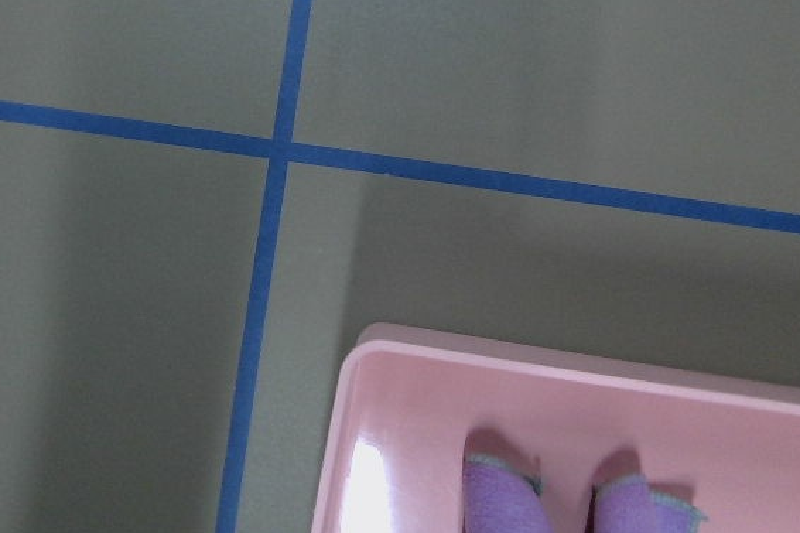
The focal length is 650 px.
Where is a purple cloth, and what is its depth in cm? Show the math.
Position in the image: (501, 506)
Edge pixels: (464, 502), (539, 502)
Size in pixels = 539 - 464 = 75 px
True size ≈ 3.5 cm
Distance = focal length * true size / size in pixels = 650 * 3.5 / 75 = 30.3 cm
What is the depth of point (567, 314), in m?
0.338
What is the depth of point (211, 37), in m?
0.336
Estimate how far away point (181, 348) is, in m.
0.334
